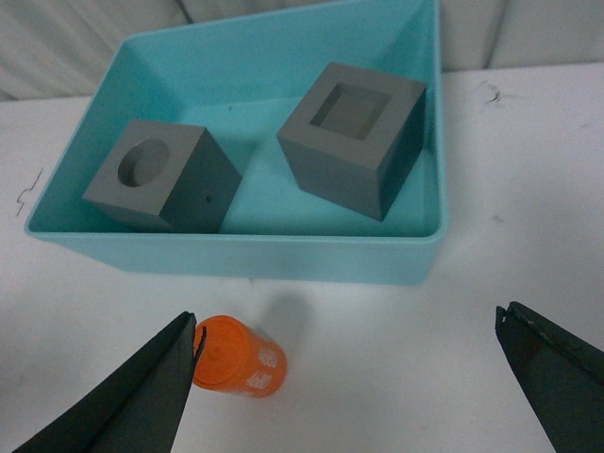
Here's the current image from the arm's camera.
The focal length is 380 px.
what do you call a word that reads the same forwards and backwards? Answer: it's called a palindrome.
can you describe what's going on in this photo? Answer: a teal tray with two grey blocks in it sits on a pale surface, one block with a round recess and the other with a square one. a small orange cylinder with white printing lies in front of the tray. two dark gripper fingers reach in from the bottom of the view.
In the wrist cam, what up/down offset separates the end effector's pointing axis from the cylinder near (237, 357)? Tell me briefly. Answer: Estimate: 110 millimeters down.
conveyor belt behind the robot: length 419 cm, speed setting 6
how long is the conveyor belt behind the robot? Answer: 419 cm
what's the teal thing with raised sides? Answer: it's an open tray or shallow bin holding a couple of things.
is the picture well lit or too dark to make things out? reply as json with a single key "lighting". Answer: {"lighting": "well lit"}
